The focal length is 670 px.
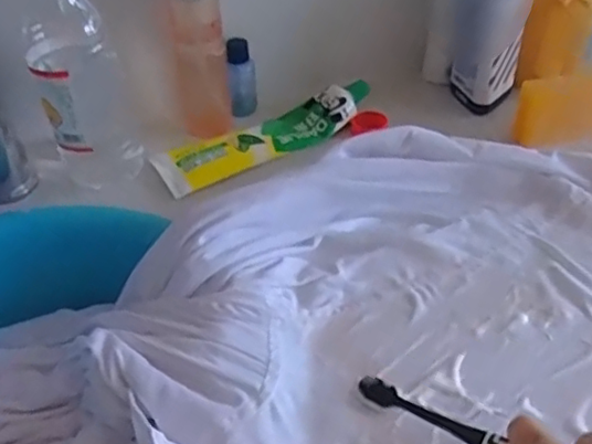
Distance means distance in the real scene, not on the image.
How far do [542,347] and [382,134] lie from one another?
20.4cm

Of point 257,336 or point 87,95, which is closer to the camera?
point 257,336

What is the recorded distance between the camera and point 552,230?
500 mm

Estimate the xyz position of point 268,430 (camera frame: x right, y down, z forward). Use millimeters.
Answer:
(-15, 117, 376)

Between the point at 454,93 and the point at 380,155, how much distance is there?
17.6cm

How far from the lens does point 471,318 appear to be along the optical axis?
0.44 meters

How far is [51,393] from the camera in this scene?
45.6 centimetres

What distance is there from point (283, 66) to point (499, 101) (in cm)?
22.2

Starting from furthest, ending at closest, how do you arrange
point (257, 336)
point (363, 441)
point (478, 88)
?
1. point (478, 88)
2. point (257, 336)
3. point (363, 441)

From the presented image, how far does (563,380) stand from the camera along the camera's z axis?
15.91 inches

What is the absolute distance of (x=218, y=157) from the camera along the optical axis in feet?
1.87

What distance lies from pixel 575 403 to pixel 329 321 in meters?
0.16

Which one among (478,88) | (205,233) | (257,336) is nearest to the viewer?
(257,336)

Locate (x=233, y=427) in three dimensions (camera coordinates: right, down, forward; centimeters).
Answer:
(-3.5, 11.4, 37.3)

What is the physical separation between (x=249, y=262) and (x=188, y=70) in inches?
8.21

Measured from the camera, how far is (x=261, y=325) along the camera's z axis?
0.43 m

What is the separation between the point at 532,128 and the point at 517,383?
0.26 meters

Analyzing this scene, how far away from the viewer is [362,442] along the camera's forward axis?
379 mm

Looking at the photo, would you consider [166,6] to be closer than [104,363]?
No

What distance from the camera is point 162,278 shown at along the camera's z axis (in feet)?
1.54

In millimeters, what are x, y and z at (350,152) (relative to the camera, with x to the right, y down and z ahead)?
(43, -54, 526)

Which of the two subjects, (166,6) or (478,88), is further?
(478,88)

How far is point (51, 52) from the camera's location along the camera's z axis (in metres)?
0.53
